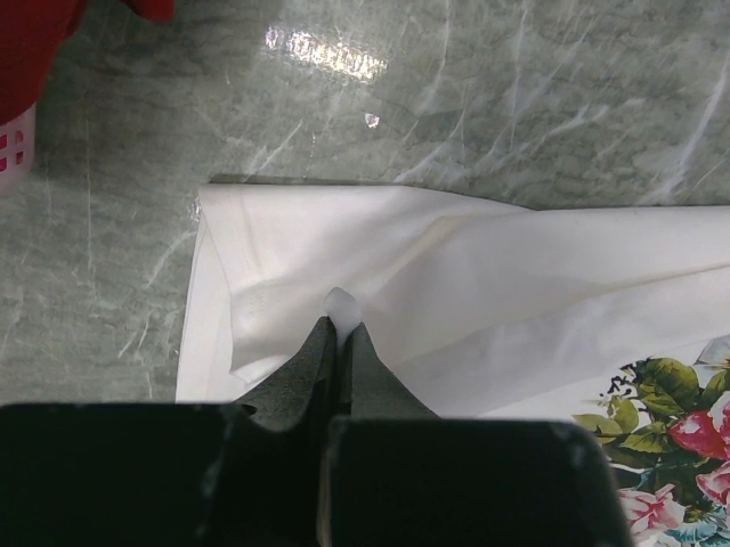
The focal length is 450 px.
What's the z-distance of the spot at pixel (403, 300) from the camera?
approximately 24.4 centimeters
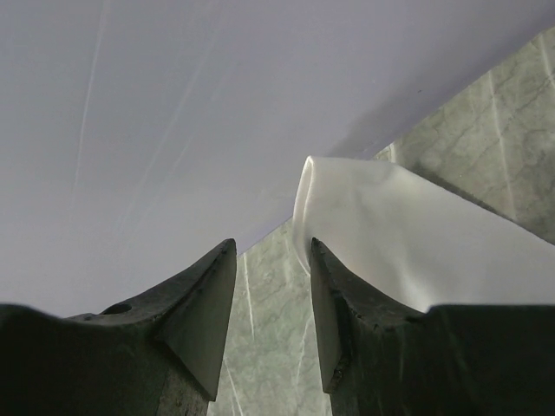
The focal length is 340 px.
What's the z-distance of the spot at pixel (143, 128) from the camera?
approximately 10.9 centimeters
